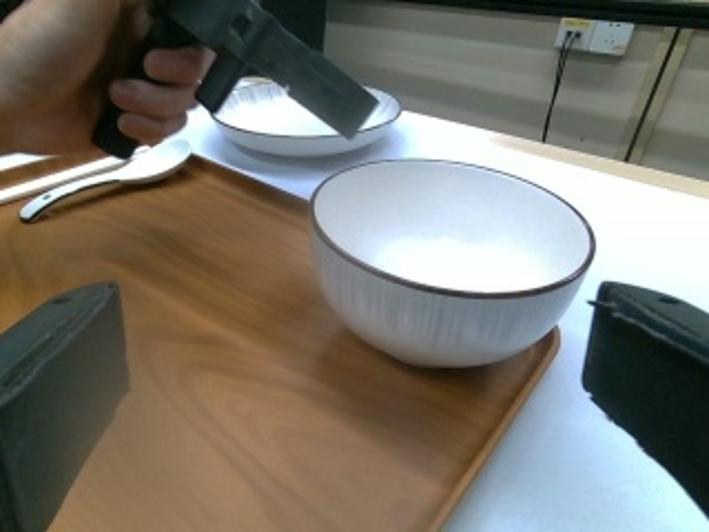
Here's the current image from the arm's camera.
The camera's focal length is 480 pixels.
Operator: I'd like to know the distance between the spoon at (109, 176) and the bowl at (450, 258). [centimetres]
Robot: They're about 25.5 cm apart.
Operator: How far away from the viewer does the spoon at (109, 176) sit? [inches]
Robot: Around 13.5 in.
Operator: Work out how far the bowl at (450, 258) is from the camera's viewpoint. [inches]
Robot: I'd estimate 10.2 in.
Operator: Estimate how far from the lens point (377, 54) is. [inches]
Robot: Around 71.4 in.
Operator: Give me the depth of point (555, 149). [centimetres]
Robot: The depth is 51.1 cm.
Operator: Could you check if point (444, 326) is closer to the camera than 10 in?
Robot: Yes
